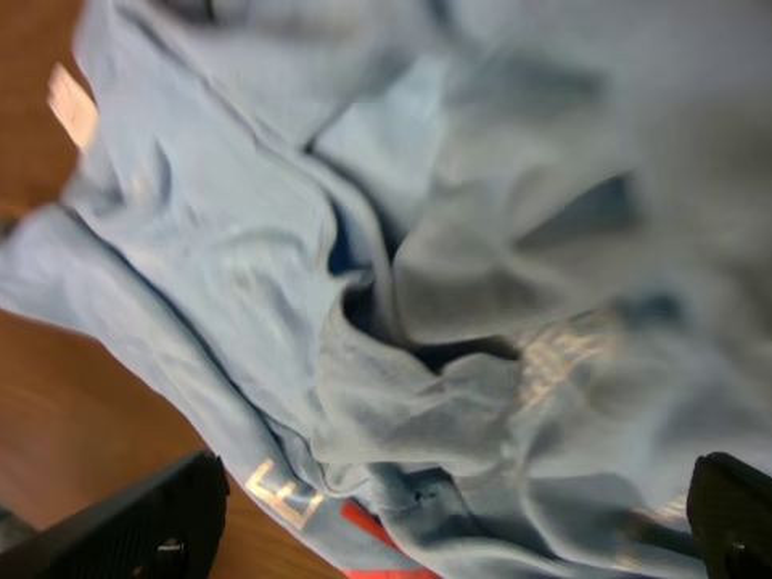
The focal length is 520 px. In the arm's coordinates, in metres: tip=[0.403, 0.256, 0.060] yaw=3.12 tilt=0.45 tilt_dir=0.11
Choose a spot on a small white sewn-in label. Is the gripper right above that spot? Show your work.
Small white sewn-in label: at (73, 106)
Spot straight below the gripper: (559, 314)
Offset right in the image ≈ -0.209 m
Offset up in the image ≈ 0.041 m
Image right, in the arm's axes = (cos(yaw), sin(yaw)) = (cos(3.12), sin(3.12)) = (-1.000, 0.022)
Image up, in the arm's axes = (-sin(yaw), cos(yaw)) = (-0.022, -1.000)
Move = offset right × image right + offset up × image up = -0.209 × (-1.000, 0.022) + 0.041 × (-0.022, -1.000) = (0.208, -0.046) m
Goal = tip + move = (0.403, 0.256) + (0.208, -0.046) = (0.611, 0.210) m
Distance to move = √(0.208² + (-0.046)²) = 0.213 m
Lined up (within 0.02 m)? 0.213 ≥ 0.02, so no
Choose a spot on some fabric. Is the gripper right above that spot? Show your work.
Fabric: at (513, 250)
Spot straight below the gripper: (559, 314)
Offset right in the image ≈ -0.015 m
Offset up in the image ≈ 0.017 m
Image right, in the arm's axes = (cos(yaw), sin(yaw)) = (cos(3.12), sin(3.12)) = (-1.000, 0.022)
Image up, in the arm's axes = (-sin(yaw), cos(yaw)) = (-0.022, -1.000)
Move = offset right × image right + offset up × image up = -0.015 × (-1.000, 0.022) + 0.017 × (-0.022, -1.000) = (0.015, -0.017) m
Goal = tip + move = (0.403, 0.256) + (0.015, -0.017) = (0.418, 0.239) m
Distance to move = √(0.015² + (-0.017)²) = 0.023 m
Lined up (within 0.02 m)? 0.023 ≥ 0.02, so no
